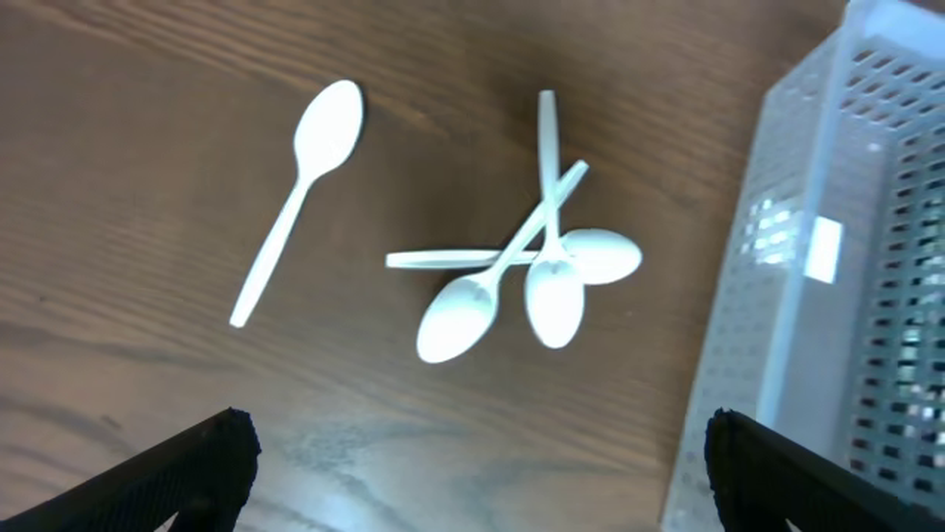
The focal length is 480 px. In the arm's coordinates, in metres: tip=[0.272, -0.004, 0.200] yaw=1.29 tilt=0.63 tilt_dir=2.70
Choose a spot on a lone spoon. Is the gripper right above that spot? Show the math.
Lone spoon: at (296, 192)
Spot straight below the gripper: (435, 376)
Offset right in the image ≈ -0.093 m
Offset up in the image ≈ 0.116 m
Image right, in the arm's axes = (cos(yaw), sin(yaw)) = (cos(1.29), sin(1.29)) = (0.277, 0.961)
Image up, in the arm's axes = (-sin(yaw), cos(yaw)) = (-0.961, 0.277)
Move = offset right × image right + offset up × image up = -0.093 × (0.277, 0.961) + 0.116 × (-0.961, 0.277) = (-0.137, -0.057) m
Target = tip + move = (0.272, -0.004) + (-0.137, -0.057) = (0.135, -0.061) m
Distance to move = √((-0.137)² + (-0.057)²) = 0.148 m
Lined up (within 0.02 m)? 0.148 ≥ 0.02, so no
